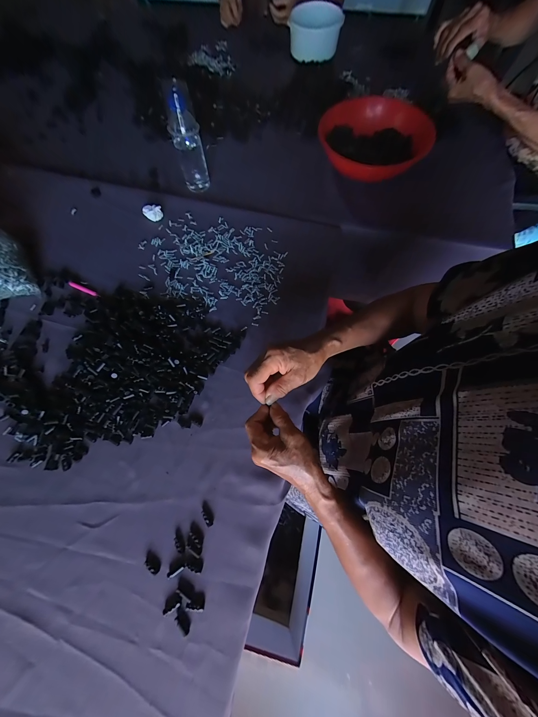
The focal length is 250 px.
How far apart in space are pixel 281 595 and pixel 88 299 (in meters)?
0.982

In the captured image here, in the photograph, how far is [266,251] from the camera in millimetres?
532

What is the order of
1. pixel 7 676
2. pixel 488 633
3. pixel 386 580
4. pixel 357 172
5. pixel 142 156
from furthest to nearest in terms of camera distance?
pixel 142 156 → pixel 357 172 → pixel 7 676 → pixel 386 580 → pixel 488 633

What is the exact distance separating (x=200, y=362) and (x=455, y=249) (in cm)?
57.9

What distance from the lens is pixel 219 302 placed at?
49.1 centimetres

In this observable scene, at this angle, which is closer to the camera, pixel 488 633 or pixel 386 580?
pixel 488 633

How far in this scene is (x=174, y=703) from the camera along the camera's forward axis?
0.310m

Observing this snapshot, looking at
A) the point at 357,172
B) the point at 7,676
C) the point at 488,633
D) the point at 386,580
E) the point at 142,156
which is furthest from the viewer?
the point at 142,156

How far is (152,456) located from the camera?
1.310ft

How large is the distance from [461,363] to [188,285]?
18.43 inches

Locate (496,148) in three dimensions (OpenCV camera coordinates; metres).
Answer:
(0.552, -0.510, 0.597)

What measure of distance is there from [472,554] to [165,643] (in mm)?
400

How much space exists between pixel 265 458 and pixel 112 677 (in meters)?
0.360

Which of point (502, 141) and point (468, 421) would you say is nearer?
point (468, 421)

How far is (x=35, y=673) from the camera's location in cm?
31.7

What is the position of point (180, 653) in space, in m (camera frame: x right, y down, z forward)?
(-0.117, 0.389, 0.325)

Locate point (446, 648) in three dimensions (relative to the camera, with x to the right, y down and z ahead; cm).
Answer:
(14.9, 24.2, 20.6)

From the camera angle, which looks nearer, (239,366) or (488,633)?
(488,633)

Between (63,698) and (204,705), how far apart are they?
0.181m

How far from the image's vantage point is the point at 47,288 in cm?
50.8

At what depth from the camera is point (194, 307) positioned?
0.484 meters

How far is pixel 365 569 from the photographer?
0.282 meters

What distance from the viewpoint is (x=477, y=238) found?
72.2 centimetres
